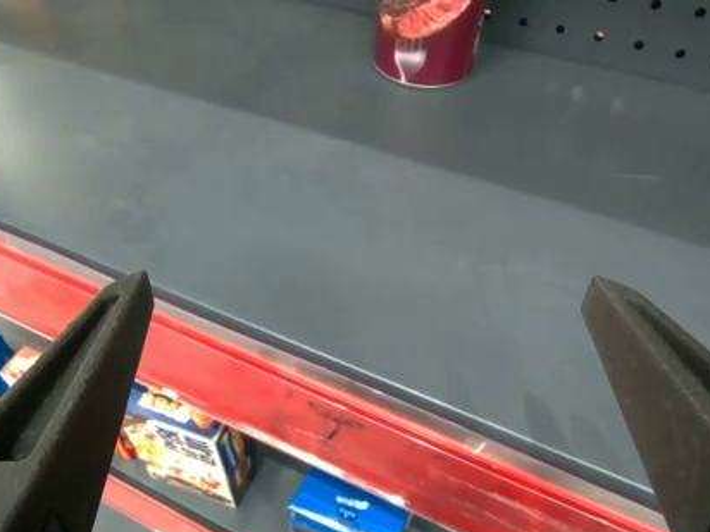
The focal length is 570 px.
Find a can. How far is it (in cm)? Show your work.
Position in the image: (429, 40)
Endpoints: (374, 43), (478, 43)
Size in pixels = 478 - 374 = 104 px
True size ≈ 6.6 cm
Distance from the camera = focal length * true size / size in pixels = 570 * 6.6 / 104 = 36.2 cm
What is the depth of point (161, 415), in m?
0.464
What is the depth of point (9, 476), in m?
0.072
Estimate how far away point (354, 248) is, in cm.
27.7
